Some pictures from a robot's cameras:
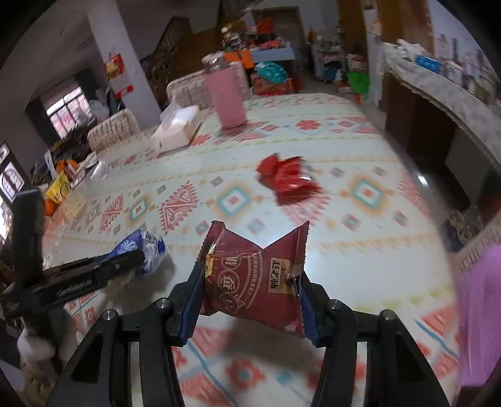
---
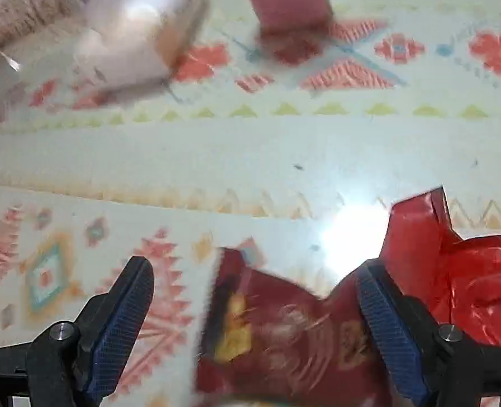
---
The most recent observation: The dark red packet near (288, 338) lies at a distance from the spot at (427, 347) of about 0.06 metres.
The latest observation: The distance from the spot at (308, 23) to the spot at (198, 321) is 0.23 metres.
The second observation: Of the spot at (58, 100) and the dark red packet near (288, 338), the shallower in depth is the dark red packet near (288, 338).
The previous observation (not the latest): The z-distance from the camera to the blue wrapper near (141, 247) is 0.19 metres.
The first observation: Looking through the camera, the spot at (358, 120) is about 0.34 metres away.
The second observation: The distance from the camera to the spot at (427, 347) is 0.07 metres.
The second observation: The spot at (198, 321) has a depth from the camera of 0.17 metres.
